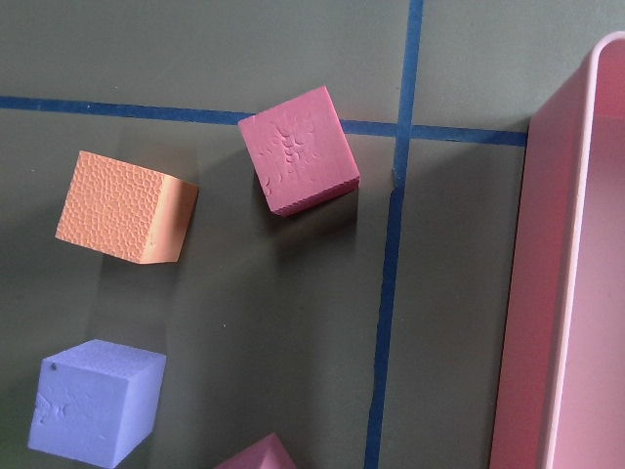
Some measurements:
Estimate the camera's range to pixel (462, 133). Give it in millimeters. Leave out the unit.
328
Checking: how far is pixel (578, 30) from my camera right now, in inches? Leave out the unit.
12.7
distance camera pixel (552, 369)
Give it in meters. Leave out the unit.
0.229
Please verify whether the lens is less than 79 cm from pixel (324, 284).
yes
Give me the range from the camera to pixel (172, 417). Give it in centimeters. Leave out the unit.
34.4
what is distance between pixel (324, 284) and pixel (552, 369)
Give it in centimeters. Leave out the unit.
15.8
